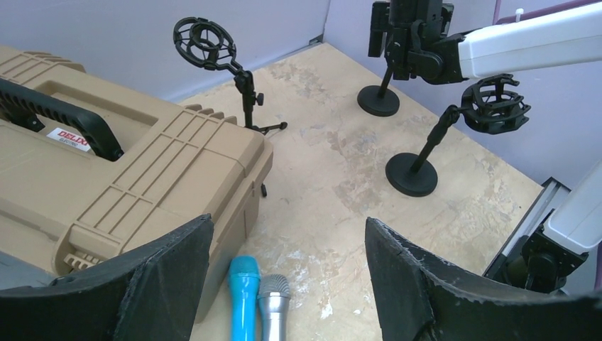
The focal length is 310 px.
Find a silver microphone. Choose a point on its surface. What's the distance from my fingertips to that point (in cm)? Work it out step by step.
Where the fingertips would meet: at (289, 223), depth ≈ 14.8 cm
Silver microphone: at (275, 290), depth ≈ 43.3 cm
Forward = object depth - fingertip depth = 43.3 - 14.8 = 28.5 cm
Right of the fingertips ≈ -3.6 cm
Down from the fingertips ≈ 14.3 cm
Total distance = sqrt(forward^2 + right^2 + down^2) = sqrt(28.5^2 + (-3.6)^2 + 14.3^2) = 32.1 cm
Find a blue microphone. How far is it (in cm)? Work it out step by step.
Location: (243, 276)
Edge pixels: (231, 298), (255, 298)
Apparent size = 255 - 231 = 24 px
True size ≈ 3.4 cm
Distance = focal length * true size / apparent size = 310 * 3.4 / 24 = 43.9 cm
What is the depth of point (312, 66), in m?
0.861
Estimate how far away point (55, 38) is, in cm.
50.3
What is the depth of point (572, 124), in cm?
61.3
